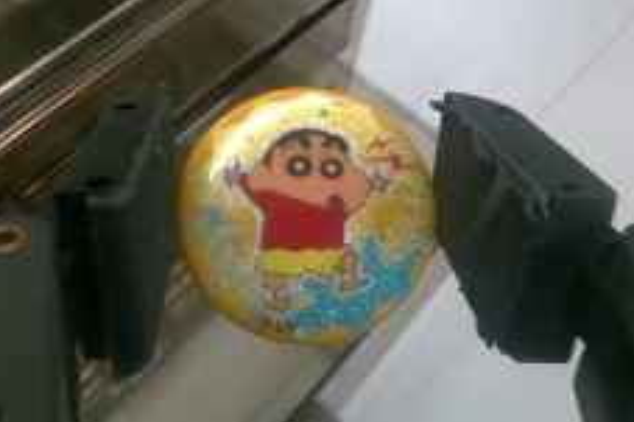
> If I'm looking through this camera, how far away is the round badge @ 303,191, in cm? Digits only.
9.2
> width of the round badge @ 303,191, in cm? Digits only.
3.9
